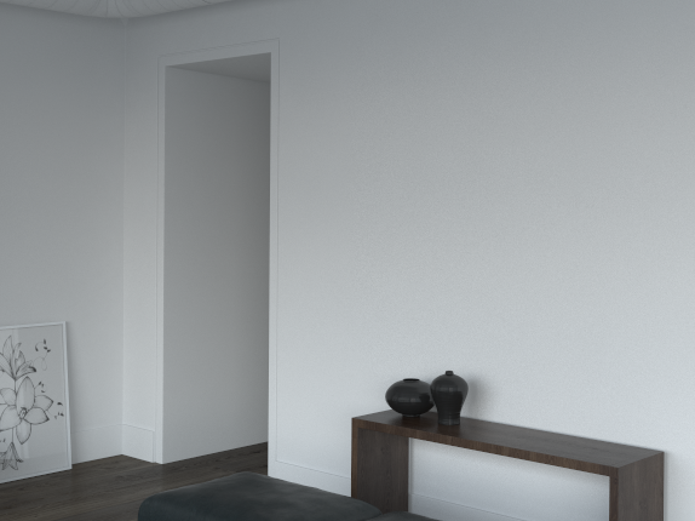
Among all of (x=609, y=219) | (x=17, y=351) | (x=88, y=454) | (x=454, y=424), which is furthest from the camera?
(x=88, y=454)

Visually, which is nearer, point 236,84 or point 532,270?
point 532,270

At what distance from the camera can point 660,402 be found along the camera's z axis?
4.41 meters

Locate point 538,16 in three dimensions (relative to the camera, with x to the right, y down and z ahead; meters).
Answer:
(0.85, -1.08, 4.73)

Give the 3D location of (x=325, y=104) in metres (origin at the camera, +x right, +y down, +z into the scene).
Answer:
(-0.12, -0.82, 5.63)

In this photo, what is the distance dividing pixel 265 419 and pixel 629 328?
3388 millimetres

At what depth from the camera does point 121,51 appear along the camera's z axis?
6.78 metres

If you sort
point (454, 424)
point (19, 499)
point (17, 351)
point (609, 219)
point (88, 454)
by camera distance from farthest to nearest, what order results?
point (88, 454), point (17, 351), point (19, 499), point (454, 424), point (609, 219)

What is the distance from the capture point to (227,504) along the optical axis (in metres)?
4.09

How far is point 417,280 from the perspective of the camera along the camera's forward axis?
525 cm

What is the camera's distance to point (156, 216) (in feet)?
21.8

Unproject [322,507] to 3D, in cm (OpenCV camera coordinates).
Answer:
(-9, 93, 409)

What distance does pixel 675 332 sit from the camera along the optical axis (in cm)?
435

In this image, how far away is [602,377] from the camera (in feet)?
15.0

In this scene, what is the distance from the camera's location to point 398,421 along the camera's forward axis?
492 centimetres

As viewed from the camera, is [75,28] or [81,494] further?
[75,28]

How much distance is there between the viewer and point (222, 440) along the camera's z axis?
701cm

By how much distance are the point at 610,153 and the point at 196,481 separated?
315 centimetres

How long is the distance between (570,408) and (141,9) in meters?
3.31

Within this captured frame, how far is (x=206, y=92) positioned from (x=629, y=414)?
139 inches

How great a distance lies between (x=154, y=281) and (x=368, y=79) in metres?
2.09

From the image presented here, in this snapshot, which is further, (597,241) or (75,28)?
(75,28)

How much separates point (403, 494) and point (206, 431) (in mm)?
2046
